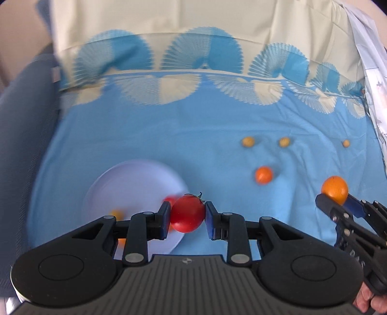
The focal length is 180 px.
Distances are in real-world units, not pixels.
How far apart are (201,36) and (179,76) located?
147mm

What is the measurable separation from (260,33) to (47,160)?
28.43 inches

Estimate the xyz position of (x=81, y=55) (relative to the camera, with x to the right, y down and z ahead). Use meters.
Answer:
(-0.320, -0.318, 0.395)

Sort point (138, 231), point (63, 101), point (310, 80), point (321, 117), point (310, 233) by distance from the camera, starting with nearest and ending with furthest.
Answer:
point (138, 231) < point (310, 233) < point (63, 101) < point (321, 117) < point (310, 80)

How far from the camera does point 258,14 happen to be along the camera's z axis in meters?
0.394

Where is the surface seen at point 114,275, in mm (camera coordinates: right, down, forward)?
(-25, 38, 48)

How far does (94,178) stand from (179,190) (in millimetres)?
183

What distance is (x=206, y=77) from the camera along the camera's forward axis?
0.527m

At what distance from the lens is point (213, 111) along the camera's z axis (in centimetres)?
45.9

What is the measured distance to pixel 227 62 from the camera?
1.708ft

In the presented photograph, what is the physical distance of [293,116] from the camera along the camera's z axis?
47.1cm

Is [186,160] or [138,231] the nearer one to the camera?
[138,231]

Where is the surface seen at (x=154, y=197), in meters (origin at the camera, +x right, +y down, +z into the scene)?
(-0.064, 0.066, 0.329)

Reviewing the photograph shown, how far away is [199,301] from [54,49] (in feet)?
2.251

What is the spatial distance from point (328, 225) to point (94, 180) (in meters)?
0.534

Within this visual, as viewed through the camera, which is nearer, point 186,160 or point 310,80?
point 186,160

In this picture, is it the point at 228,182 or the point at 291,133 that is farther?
the point at 291,133

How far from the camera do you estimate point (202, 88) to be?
0.504 meters

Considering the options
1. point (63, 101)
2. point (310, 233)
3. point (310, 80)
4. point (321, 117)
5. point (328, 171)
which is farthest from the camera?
point (310, 80)

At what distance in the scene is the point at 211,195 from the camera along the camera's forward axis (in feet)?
1.132

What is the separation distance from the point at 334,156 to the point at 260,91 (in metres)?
0.312

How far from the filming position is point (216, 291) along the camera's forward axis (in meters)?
0.044

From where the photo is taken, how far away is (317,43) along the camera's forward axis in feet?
1.434
